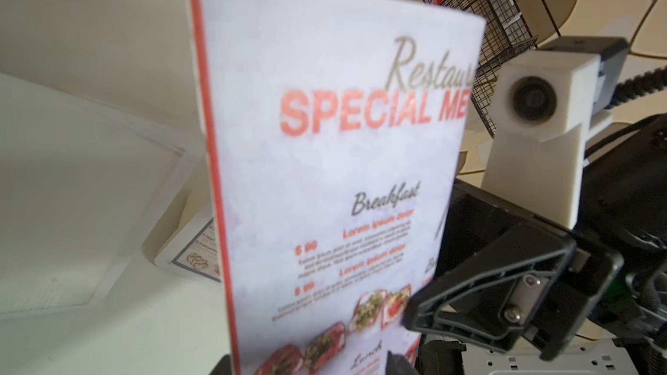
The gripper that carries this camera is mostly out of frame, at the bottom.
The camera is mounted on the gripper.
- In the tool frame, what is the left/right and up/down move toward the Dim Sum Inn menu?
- 0 cm to the right, 8 cm up
